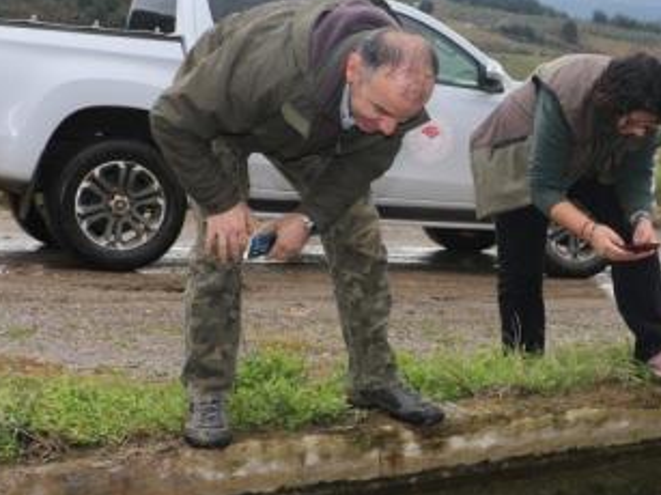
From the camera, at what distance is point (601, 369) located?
4712 millimetres

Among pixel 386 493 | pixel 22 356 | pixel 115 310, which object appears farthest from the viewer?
pixel 115 310

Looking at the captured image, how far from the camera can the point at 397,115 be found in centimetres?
329

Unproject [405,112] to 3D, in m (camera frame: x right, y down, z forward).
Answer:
(0.22, -0.38, 3.28)

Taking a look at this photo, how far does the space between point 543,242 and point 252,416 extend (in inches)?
61.7

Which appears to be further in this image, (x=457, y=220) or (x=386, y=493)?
(x=457, y=220)

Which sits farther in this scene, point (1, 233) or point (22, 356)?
point (1, 233)

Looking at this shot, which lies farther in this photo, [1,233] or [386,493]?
[1,233]

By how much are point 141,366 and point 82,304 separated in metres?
1.60

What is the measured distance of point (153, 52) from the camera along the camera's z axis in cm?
767

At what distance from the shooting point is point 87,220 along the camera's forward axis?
7.60 m

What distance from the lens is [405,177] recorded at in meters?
8.23

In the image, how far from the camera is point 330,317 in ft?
21.6

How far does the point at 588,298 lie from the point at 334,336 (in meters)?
2.55

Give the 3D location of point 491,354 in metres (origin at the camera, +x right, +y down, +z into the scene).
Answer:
(0.69, 0.45, 4.87)

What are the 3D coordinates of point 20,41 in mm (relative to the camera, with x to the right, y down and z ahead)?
(-1916, -1281, 7369)

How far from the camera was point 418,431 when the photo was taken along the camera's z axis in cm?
413

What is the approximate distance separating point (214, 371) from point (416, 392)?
2.69 ft

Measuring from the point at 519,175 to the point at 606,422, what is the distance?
3.41 ft

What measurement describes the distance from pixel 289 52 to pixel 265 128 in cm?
27

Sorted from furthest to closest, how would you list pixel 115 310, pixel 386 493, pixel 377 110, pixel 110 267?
pixel 110 267 > pixel 115 310 > pixel 386 493 > pixel 377 110

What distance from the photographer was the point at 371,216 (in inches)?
159

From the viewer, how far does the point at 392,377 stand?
4194mm
